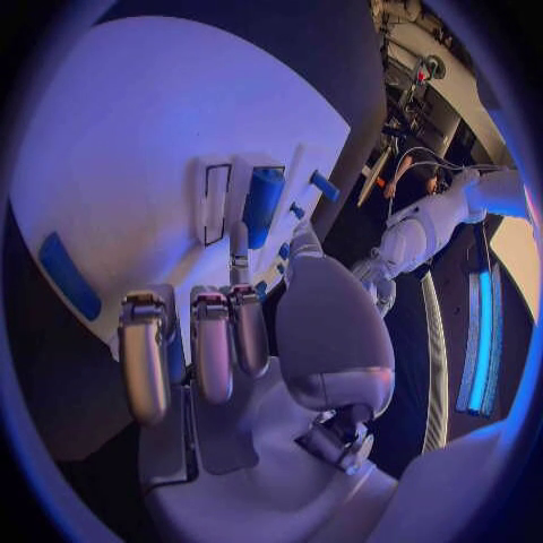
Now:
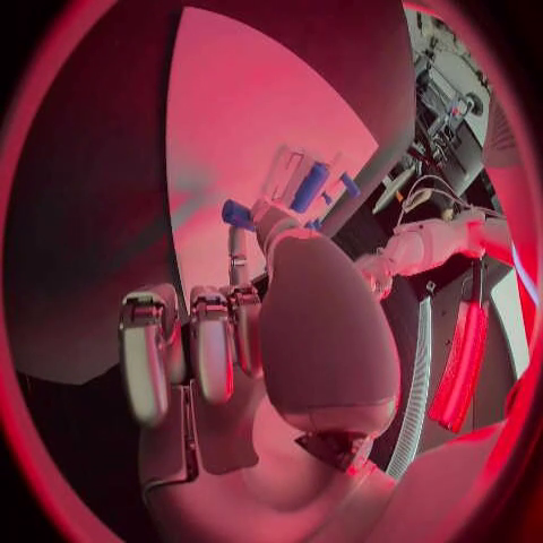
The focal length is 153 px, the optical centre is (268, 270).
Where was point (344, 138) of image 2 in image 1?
[302, 125]
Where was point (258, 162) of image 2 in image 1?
[161, 202]
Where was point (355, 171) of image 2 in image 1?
[329, 167]
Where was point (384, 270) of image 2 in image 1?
[384, 275]
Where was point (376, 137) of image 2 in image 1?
[346, 118]
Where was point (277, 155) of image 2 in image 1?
[191, 179]
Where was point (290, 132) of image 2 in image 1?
[199, 137]
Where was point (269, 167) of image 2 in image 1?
[185, 202]
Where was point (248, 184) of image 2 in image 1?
[161, 238]
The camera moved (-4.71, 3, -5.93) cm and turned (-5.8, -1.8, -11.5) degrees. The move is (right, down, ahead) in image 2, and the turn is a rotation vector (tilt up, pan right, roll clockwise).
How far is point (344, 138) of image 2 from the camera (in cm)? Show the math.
In image 1: (302, 125)
Lens distortion: too large to triangulate
Depth ≈ 17.4 cm
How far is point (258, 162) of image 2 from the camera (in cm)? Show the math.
In image 1: (161, 202)
Lens distortion: too large to triangulate
Depth ≈ 13.7 cm
